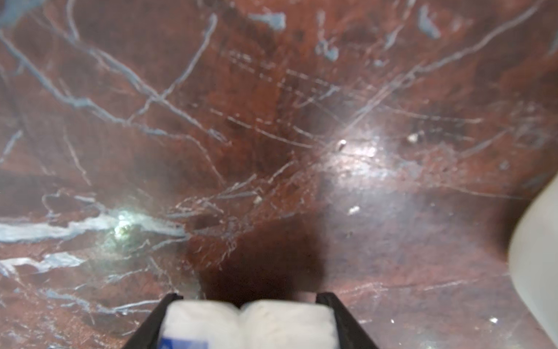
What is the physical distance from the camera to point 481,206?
85 millimetres

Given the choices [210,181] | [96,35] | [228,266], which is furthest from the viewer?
[228,266]

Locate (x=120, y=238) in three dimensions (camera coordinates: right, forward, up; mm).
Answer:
(-56, 81, -21)

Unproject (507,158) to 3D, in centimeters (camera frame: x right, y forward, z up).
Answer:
(6.1, 7.5, 0.4)

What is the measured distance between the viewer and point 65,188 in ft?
0.222

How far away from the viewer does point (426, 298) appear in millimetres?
110

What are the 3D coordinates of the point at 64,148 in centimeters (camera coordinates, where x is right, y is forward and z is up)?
(-6.0, 6.1, 0.7)

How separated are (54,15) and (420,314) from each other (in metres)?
0.156

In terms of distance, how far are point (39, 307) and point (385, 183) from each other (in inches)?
6.05

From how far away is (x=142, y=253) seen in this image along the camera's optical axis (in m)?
0.086

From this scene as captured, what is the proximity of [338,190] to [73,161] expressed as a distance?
78mm

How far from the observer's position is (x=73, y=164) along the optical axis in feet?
0.209

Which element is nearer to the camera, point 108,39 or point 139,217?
point 108,39

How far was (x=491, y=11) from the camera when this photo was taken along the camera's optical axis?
0.179ft

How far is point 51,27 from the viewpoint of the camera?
1.80 inches

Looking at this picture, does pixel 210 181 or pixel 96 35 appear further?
pixel 210 181

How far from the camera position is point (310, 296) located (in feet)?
0.349

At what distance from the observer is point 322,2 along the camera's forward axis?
50 mm

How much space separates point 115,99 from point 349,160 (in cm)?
6.3

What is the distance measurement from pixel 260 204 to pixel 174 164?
2.9 centimetres

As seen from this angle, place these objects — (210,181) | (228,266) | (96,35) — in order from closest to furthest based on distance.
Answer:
(96,35) < (210,181) < (228,266)

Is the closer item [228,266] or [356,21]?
[356,21]

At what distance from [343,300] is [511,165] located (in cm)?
7.2
